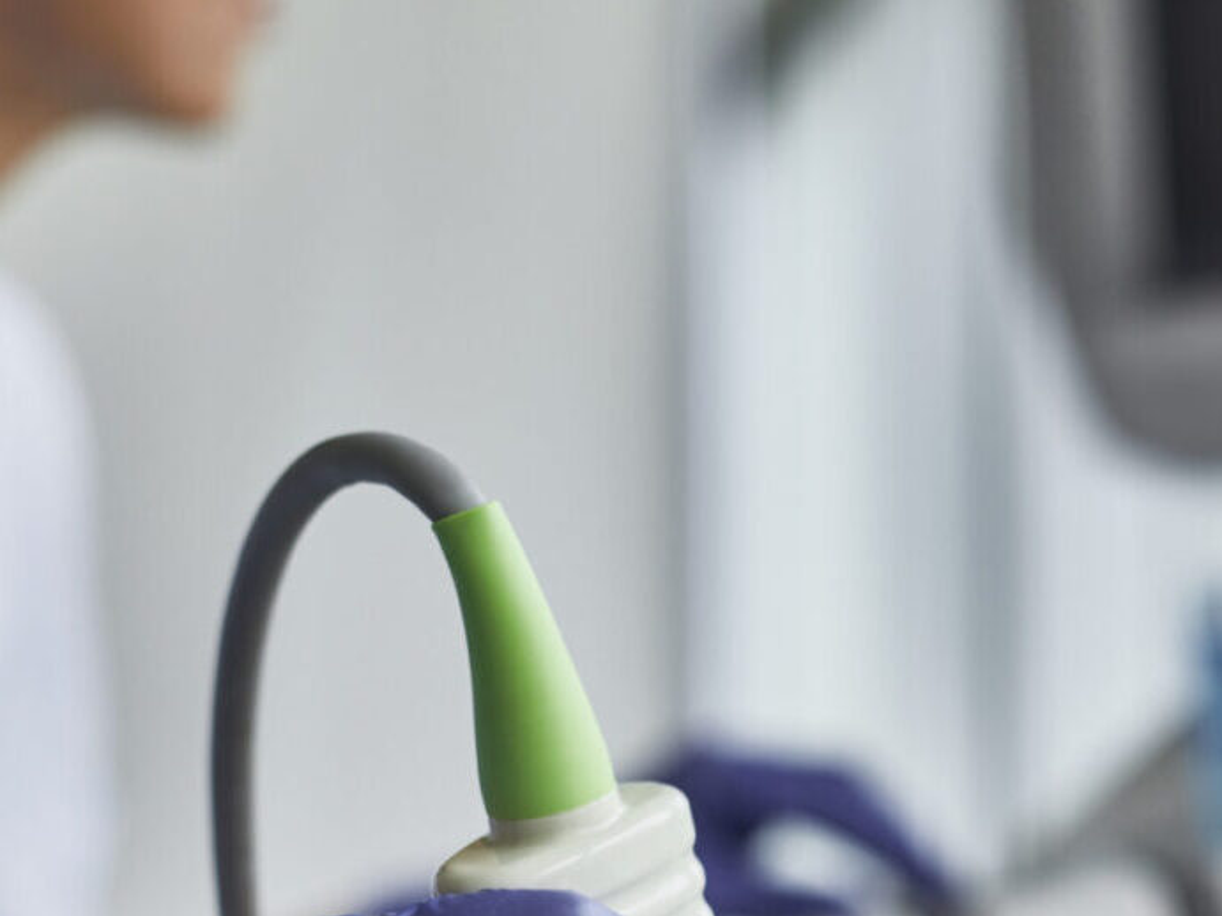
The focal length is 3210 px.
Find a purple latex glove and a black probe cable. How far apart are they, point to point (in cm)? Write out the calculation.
Purple latex glove: at (786, 801), depth ≈ 98.9 cm
Black probe cable: at (255, 619), depth ≈ 50.2 cm
Difference across the image ≈ 7.4 cm
Depth difference = 98.9 - 50.2 = 48.7 cm
Distance = √(difference across the image² + depth difference²) = √(7.4² + 48.7²) = 49.3 cm
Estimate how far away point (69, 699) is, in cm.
130.3
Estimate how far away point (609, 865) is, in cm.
45.9
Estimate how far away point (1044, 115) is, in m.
1.053
